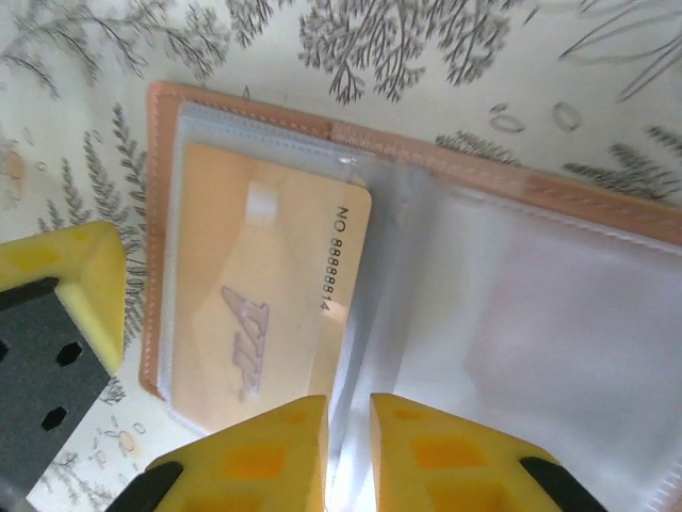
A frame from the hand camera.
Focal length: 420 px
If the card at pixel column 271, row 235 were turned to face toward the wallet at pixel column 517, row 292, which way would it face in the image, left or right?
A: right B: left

A

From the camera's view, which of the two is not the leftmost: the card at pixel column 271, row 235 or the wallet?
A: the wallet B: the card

A

